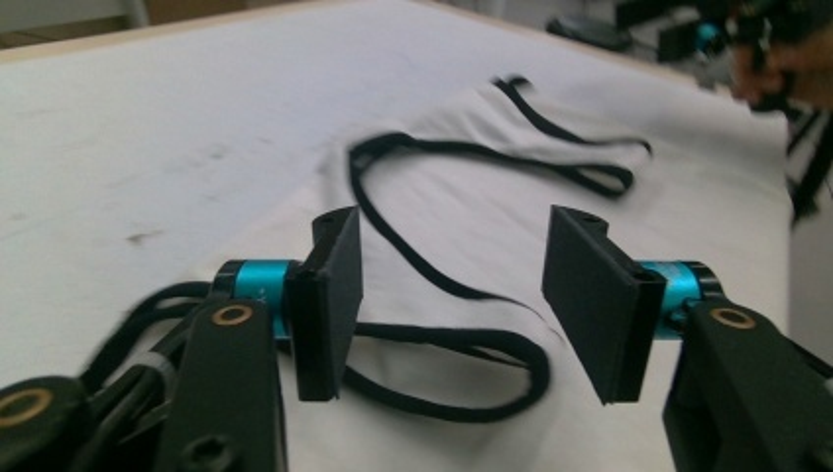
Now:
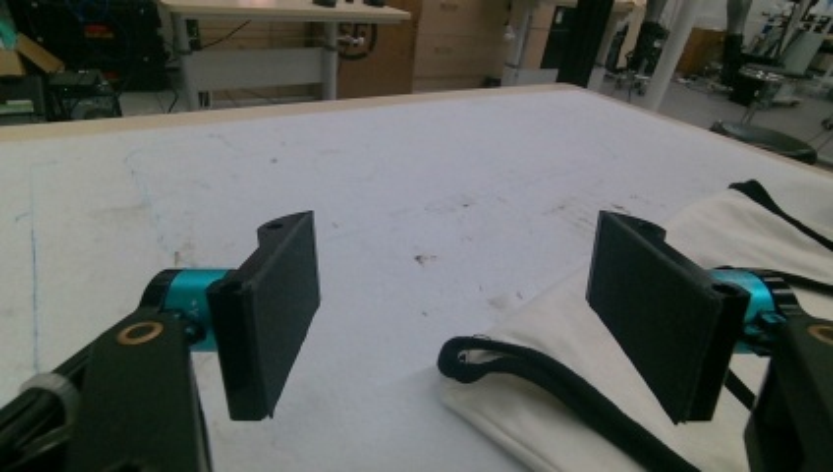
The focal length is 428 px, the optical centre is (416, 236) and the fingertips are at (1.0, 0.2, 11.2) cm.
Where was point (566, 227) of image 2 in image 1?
[336, 159]
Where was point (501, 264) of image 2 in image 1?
[247, 222]
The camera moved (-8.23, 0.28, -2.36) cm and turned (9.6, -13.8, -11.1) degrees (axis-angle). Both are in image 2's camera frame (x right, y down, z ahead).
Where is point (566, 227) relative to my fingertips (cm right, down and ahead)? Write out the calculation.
Same point in image 1: (336, 159)
Lens distortion: small
Without the rotation = (336, 159) rotated by (-9.6, 13.8, 11.1) degrees = (449, 228)
Parallax in x = 449 - 566 = -117 px
Pixels from centre = 449 - 416 = 33 px
Depth = (focal length * move right - pixels from centre * move ahead) / parallax = (428 * (-8.23) - 33 * (-2.36)) / (-117) = (-3522.44 - (-77.88)) / (-117) = -3444.56 / (-117) = 29.4 cm
Right of the camera = (x - centre x) * depth / focal length = (566 - 416) * 29.4 / 428 = 10.3 cm
Down from the camera = (y - centre y) * depth / focal length = (227 - 236) * 29.4 / 428 = -0.6 cm
From the fingertips = (right, down, depth) - fingertips = (10.3, -0.6, 29.4) - (1.0, 0.2, 11.2) = (9.3, -0.8, 18.2) cm
Would closing now pinch that exact spot? no
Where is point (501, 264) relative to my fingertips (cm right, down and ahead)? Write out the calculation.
Same point in image 1: (247, 222)
Lens distortion: small
Without the rotation = (247, 222) rotated by (-9.6, 13.8, 11.1) degrees = (356, 272)
Parallax in x = 356 - 501 = -145 px
Pixels from centre = 356 - 416 = -60 px
Depth = (focal length * move right - pixels from centre * move ahead) / parallax = (428 * (-8.23) - (-60) * (-2.36)) / (-145) = (-3522.44 - 141.6) / (-145) = -3664.04 / (-145) = 25.3 cm
Right of the camera = (x - centre x) * depth / focal length = (501 - 416) * 25.3 / 428 = 5.0 cm
Down from the camera = (y - centre y) * depth / focal length = (264 - 236) * 25.3 / 428 = 1.7 cm
From the fingertips = (right, down, depth) - fingertips = (5.0, 1.7, 25.3) - (1.0, 0.2, 11.2) = (4.0, 1.5, 14.1) cm
Would closing now pinch that exact spot? no
